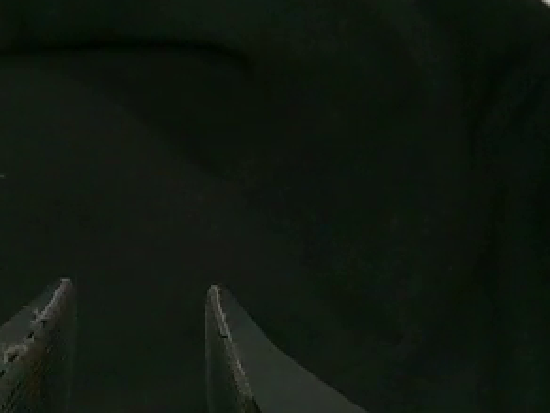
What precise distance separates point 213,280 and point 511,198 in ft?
0.326

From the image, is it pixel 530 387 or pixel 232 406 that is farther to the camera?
pixel 530 387

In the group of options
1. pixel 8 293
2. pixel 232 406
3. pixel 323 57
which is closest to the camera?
pixel 232 406

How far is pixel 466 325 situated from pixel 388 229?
1.58 inches

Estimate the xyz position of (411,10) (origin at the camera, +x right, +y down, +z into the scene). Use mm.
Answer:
(40, -58, 227)

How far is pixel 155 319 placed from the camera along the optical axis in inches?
10.42

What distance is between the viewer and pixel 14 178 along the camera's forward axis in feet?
0.855

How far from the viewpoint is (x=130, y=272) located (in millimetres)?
263

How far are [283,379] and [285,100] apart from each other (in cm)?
15.8

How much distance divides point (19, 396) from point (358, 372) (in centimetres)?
17.1

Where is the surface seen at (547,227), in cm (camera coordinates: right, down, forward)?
(8.2, 0.6, 23.9)

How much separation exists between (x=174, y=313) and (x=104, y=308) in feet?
0.086

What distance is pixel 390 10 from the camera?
226mm

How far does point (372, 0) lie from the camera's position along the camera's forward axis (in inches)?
8.92

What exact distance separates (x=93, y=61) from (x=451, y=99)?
11.8 centimetres

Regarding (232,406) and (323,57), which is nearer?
(232,406)

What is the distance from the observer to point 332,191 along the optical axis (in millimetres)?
248

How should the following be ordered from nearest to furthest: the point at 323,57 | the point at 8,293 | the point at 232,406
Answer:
the point at 232,406, the point at 323,57, the point at 8,293

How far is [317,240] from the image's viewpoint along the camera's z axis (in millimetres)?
251

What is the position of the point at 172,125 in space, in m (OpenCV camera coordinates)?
(-0.035, -0.028, 0.250)

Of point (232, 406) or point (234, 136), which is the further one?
point (234, 136)

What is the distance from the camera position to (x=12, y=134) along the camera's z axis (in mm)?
257

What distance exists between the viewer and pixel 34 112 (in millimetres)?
254
